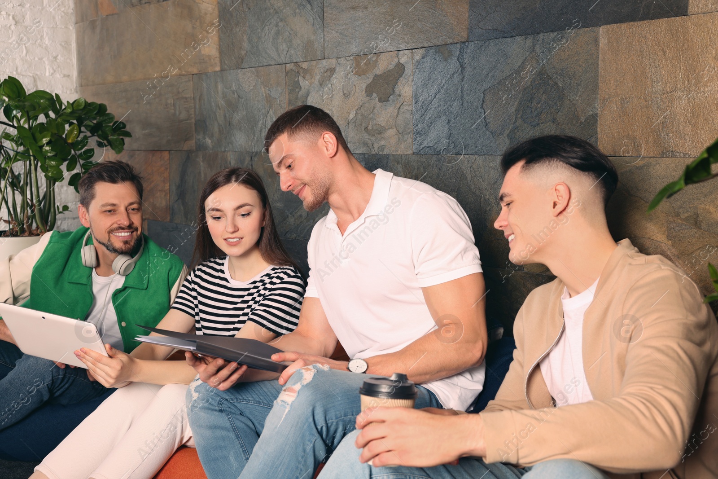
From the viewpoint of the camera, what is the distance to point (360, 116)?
8.31 feet

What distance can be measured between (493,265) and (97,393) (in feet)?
4.68

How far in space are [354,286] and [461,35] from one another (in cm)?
104

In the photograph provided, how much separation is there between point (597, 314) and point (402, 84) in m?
1.40

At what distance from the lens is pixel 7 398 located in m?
1.96

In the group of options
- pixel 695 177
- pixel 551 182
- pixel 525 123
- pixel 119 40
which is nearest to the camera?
pixel 695 177

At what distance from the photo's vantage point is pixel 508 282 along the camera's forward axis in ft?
6.91

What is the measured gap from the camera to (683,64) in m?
1.63

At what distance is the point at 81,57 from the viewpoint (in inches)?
157

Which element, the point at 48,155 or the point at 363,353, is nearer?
the point at 363,353

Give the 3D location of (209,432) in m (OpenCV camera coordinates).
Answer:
(-0.40, 0.51, 1.61)

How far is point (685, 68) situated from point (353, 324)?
1147 mm

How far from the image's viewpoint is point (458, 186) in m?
2.23

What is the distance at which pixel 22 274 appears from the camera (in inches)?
94.5

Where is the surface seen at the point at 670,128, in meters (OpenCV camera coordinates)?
(0.86, -0.30, 1.67)

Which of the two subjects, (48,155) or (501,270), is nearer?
(501,270)

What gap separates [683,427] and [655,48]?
1.15 metres

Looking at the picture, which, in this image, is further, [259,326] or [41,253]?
[41,253]

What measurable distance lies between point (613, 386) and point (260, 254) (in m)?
1.23

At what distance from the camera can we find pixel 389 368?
4.95 feet

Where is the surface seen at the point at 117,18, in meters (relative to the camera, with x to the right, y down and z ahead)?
(-1.47, -1.34, 3.69)

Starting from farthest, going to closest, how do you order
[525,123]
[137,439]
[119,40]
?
[119,40] > [525,123] > [137,439]

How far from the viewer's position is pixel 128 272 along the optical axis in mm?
2211
